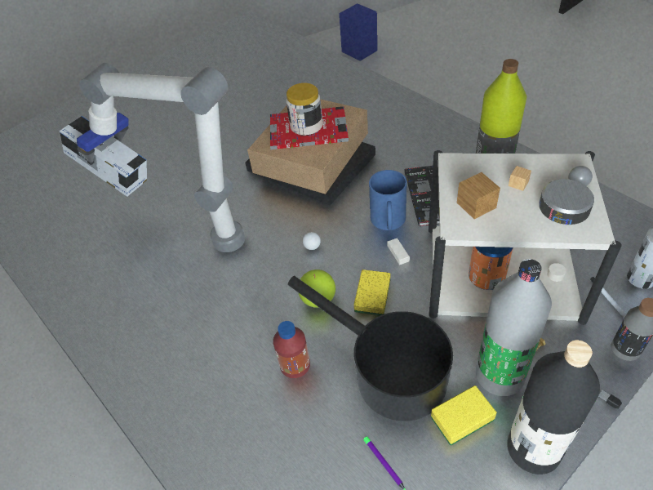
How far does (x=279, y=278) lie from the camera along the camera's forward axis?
125.7 cm

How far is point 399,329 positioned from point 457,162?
1.115 ft

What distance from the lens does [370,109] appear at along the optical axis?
64.12 inches

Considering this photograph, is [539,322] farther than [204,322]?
No

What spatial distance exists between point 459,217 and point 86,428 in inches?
58.58

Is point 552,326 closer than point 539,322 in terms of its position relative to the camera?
No

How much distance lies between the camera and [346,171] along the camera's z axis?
4.670 ft

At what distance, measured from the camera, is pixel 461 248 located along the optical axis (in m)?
1.25

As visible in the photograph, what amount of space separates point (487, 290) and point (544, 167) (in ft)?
0.87

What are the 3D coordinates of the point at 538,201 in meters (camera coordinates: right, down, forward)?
(0.377, -0.078, 1.037)

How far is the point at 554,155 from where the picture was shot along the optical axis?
1.11 m

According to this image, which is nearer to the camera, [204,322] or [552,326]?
[552,326]

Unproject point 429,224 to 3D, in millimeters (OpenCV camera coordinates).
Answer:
(229, -46, 1290)

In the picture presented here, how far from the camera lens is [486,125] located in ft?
4.15

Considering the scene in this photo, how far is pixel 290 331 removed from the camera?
1.01 m

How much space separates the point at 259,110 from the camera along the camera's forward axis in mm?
1670

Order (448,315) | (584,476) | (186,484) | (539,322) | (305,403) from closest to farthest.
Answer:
(539,322), (186,484), (305,403), (448,315), (584,476)

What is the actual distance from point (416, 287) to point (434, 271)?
0.17 meters

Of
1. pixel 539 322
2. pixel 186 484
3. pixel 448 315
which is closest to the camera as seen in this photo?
pixel 539 322

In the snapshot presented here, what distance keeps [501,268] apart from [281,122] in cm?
64.6

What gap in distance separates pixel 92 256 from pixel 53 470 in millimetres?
878

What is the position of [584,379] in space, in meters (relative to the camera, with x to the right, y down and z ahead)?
(0.334, 0.174, 0.755)

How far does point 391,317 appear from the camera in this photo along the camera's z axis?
1.07 metres
